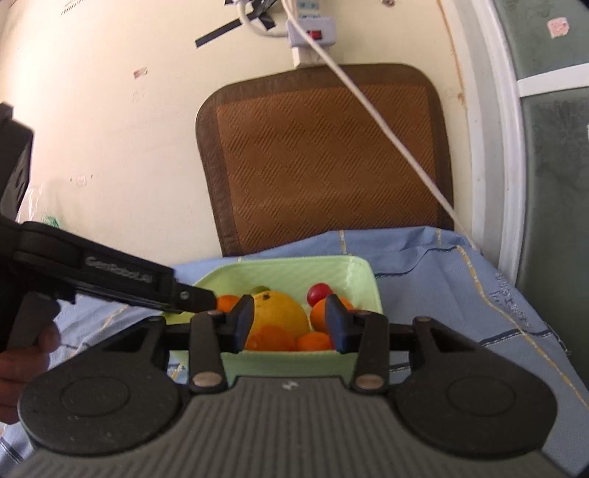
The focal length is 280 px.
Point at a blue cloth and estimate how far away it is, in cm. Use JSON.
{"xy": [428, 271], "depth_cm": 28.8}
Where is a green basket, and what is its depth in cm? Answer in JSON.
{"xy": [348, 274], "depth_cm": 28.3}
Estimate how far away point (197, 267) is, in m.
0.44
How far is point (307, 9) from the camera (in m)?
0.30
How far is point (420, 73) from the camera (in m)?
0.33
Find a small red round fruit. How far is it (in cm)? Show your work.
Location: (317, 291)
Opposite edges: (306, 300), (328, 286)
Span in pixels = √((328 - 306)² + (300 - 286)²) = 26 px
Real span ≈ 2.7 cm
Depth = focal length × real span / span in pixels = 280 × 2.7 / 26 = 29.1 cm
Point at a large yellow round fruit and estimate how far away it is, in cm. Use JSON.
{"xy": [277, 309], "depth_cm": 19.4}
